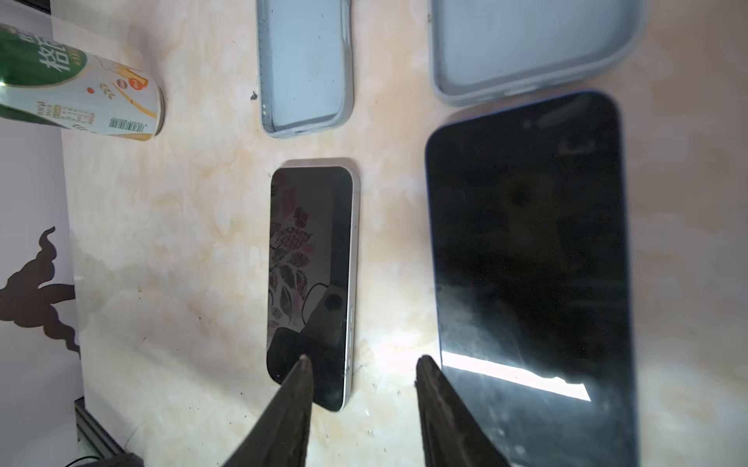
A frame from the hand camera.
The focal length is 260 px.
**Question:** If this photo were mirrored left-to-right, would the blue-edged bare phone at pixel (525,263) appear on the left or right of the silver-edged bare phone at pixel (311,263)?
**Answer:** Left.

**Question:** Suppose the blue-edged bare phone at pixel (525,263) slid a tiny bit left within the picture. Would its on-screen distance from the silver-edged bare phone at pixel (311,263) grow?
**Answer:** No.

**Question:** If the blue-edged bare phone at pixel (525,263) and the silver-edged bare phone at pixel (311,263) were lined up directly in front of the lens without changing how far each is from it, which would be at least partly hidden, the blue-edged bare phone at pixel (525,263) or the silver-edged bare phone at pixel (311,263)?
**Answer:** The silver-edged bare phone.

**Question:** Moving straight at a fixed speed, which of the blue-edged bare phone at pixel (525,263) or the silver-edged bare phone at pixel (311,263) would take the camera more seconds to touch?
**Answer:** The silver-edged bare phone.

